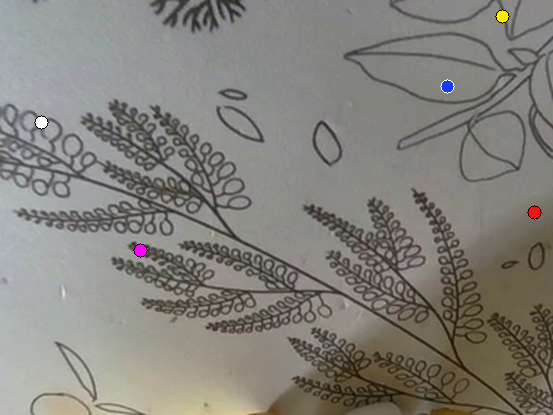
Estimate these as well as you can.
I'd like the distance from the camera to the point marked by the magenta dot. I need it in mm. The camera is 75 mm from the point marked by the magenta dot.
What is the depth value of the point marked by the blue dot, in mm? 64 mm or so.
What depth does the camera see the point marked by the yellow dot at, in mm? Around 60 mm.
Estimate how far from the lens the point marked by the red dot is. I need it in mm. The depth is 72 mm.
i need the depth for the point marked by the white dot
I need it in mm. Somewhere near 66 mm.
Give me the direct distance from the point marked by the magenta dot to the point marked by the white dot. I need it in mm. 19 mm
